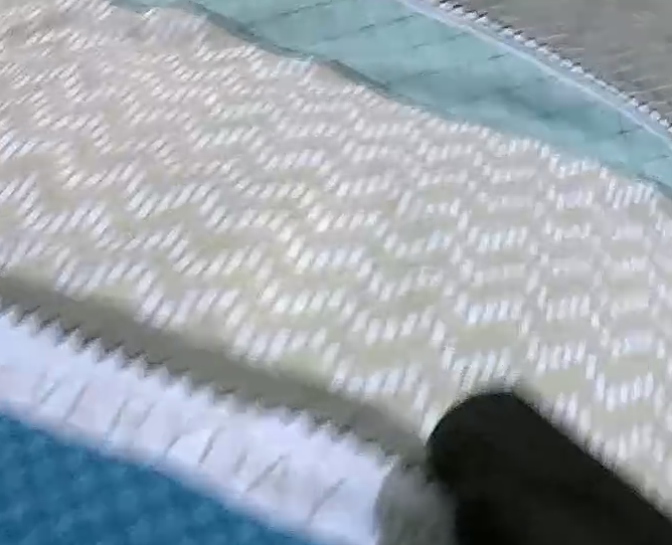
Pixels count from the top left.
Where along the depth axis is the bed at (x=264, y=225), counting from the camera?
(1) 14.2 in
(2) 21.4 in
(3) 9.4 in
1
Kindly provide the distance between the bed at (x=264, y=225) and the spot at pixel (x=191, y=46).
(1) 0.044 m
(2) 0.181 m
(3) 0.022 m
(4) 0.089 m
2
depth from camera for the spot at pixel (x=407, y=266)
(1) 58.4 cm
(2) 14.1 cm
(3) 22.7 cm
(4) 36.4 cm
4
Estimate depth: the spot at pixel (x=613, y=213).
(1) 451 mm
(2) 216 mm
1
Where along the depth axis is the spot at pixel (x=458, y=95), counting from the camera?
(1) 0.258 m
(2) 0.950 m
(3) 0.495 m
3
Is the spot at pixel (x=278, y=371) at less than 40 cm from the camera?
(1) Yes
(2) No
1
